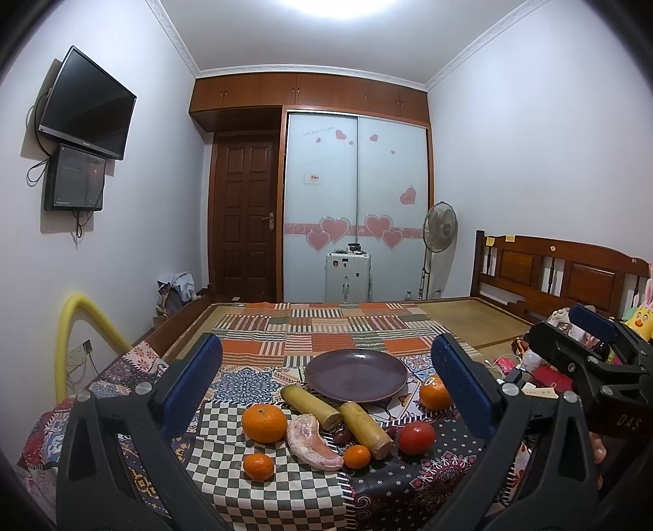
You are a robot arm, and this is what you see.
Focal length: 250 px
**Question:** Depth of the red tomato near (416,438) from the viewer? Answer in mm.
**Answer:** 241 mm

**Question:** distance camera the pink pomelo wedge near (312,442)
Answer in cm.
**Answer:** 26.3 cm

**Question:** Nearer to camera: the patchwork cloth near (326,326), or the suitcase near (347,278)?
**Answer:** the patchwork cloth

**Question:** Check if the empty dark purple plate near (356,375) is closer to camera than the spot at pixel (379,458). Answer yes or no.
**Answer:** no

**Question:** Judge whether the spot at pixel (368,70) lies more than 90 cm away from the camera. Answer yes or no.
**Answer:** yes

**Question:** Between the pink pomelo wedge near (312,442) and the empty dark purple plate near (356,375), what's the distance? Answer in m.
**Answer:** 0.209 m

